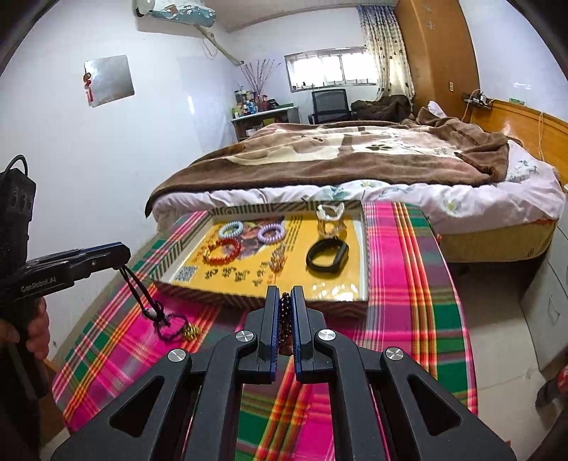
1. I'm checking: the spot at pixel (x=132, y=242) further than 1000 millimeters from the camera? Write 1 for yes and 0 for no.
1
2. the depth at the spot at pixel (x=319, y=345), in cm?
approximately 7.0 centimeters
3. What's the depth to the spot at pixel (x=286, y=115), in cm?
approximately 230.7 centimeters
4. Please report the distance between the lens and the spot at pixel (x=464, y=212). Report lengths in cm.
approximately 47.8 centimeters
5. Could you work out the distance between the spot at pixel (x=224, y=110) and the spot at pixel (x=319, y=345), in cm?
approximately 274.0 centimeters
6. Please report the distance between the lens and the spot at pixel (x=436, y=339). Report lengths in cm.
approximately 17.5 centimeters
